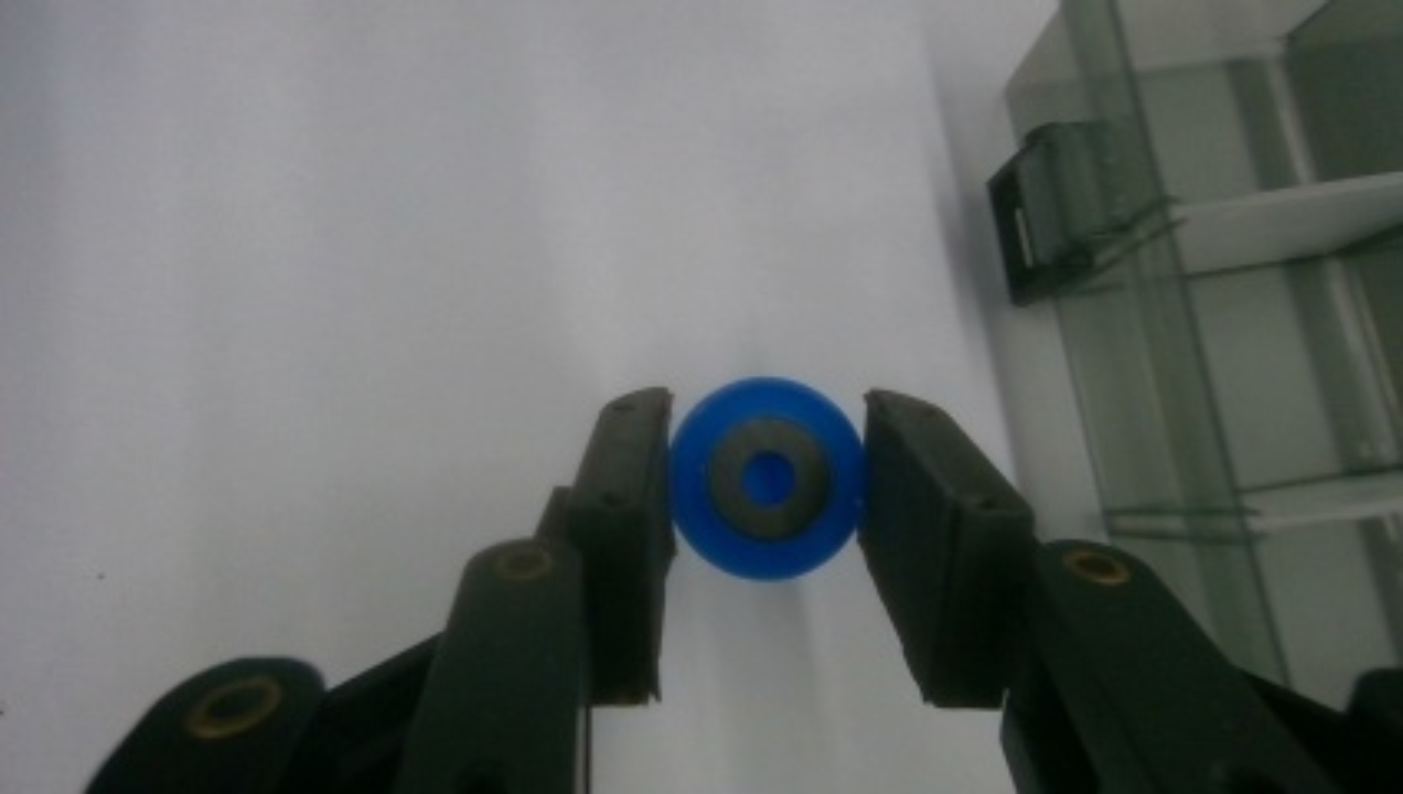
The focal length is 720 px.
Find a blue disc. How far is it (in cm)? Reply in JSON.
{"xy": [815, 478], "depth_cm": 8.8}
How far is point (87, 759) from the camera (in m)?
0.14
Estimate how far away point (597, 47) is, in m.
0.16
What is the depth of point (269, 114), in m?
0.15
